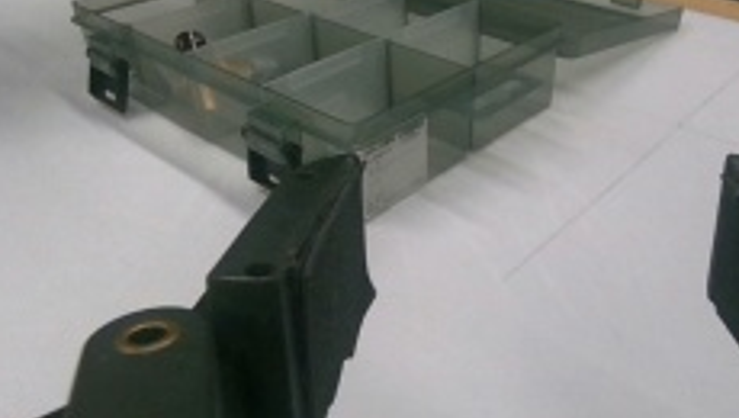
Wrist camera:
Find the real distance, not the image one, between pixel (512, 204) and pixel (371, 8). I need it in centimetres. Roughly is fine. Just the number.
14
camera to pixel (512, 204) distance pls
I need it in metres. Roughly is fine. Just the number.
0.26
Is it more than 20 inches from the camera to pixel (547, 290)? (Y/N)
N
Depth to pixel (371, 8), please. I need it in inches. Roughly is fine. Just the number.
14
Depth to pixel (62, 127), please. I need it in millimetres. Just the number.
334
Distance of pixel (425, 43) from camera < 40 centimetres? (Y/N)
Y
